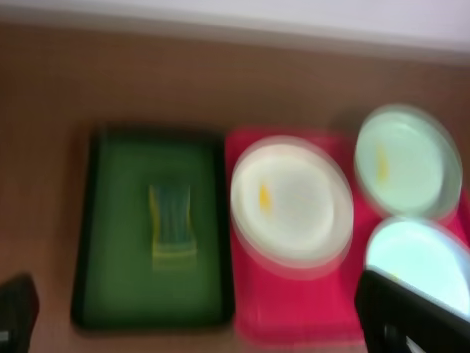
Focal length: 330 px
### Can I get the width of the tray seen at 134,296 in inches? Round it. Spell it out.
eight inches

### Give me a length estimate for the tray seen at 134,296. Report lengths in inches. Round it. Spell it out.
eleven inches

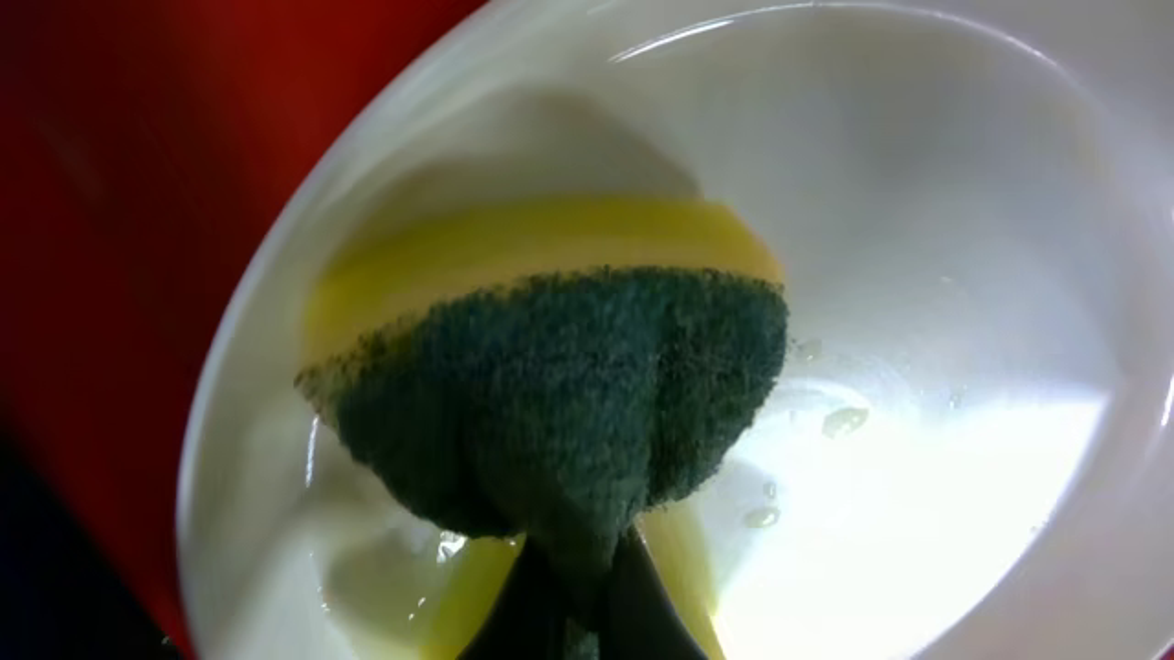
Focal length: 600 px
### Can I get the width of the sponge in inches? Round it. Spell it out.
two inches

